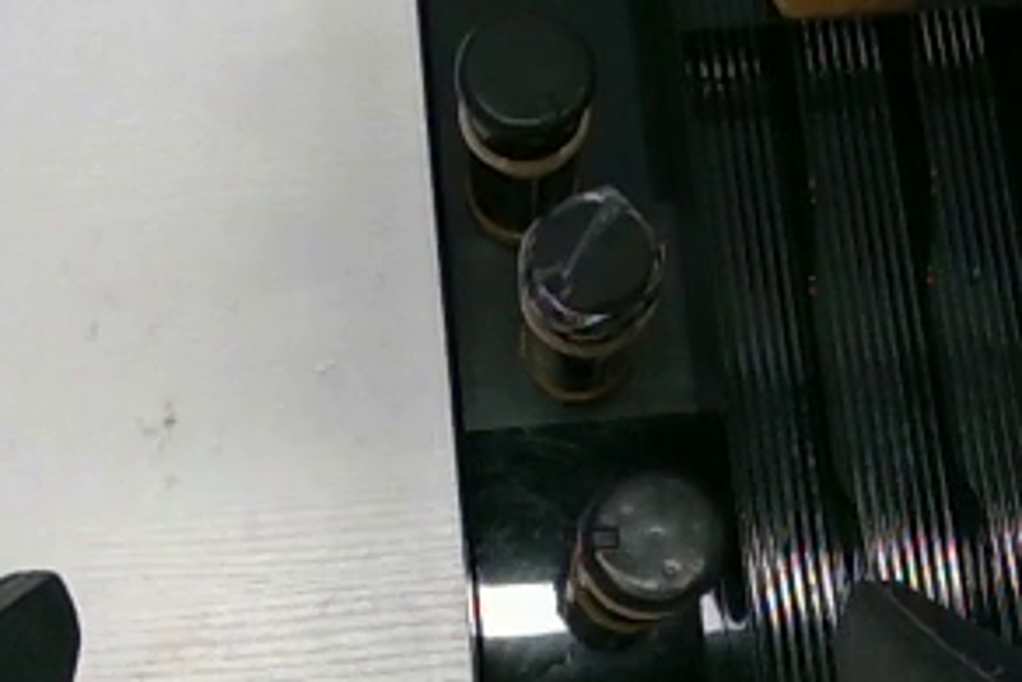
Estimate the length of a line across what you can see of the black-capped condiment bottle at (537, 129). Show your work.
Actual span ≈ 3.9 cm
Edges: (460, 129), (589, 129)
Span in pixels = 589 − 460 = 129 px
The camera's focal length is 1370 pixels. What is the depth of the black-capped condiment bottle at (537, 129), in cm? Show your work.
Distance from the camera = focal length × actual span ÷ span in pixels = 1370 × 3.9 ÷ 129 = 41.4 cm
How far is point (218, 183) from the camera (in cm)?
50.8
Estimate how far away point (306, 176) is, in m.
0.51
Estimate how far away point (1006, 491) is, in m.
0.48
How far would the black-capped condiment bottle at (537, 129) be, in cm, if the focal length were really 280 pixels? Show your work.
Distance from the camera = focal length × actual span ÷ span in pixels = 280 × 3.9 ÷ 129 = 8.5 cm
